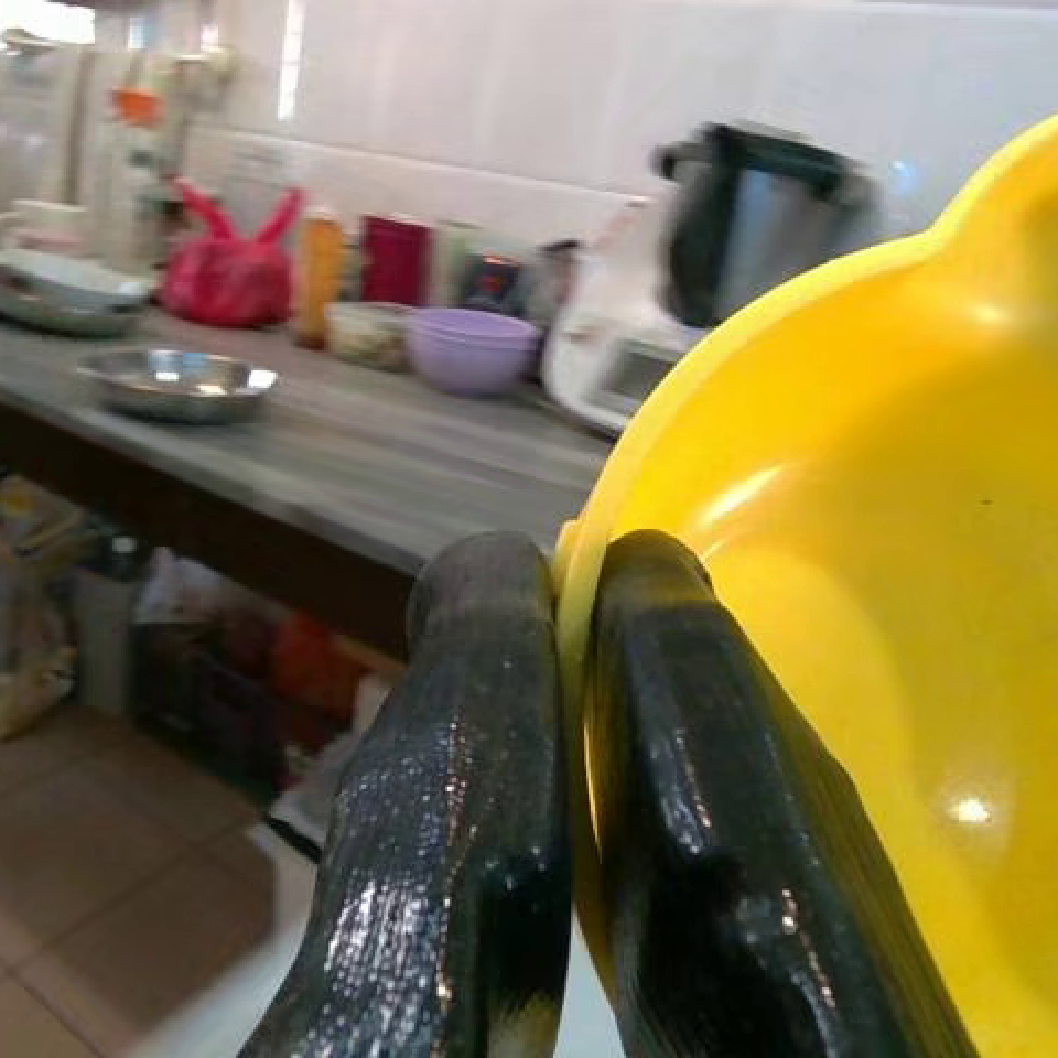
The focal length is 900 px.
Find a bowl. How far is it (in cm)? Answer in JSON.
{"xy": [472, 353], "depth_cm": 93.7}
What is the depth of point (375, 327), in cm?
101.7
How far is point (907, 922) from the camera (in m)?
0.06
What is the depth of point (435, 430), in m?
0.83
